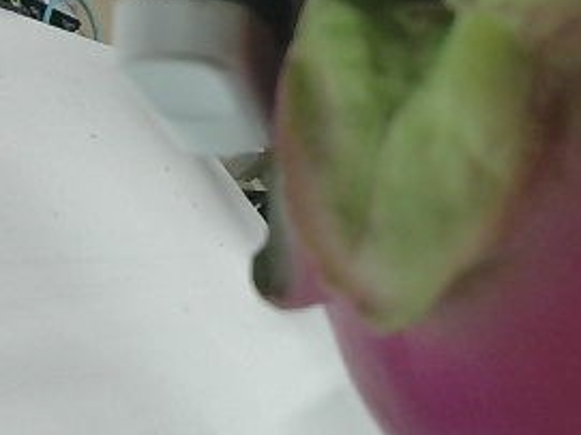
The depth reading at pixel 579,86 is 0.09m.
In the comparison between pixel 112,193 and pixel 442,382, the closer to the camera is pixel 442,382.
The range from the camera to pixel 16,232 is 0.86m.
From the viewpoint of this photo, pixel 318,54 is 0.10m away.
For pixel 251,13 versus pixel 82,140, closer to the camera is pixel 251,13.
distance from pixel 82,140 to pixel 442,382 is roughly 1.02m
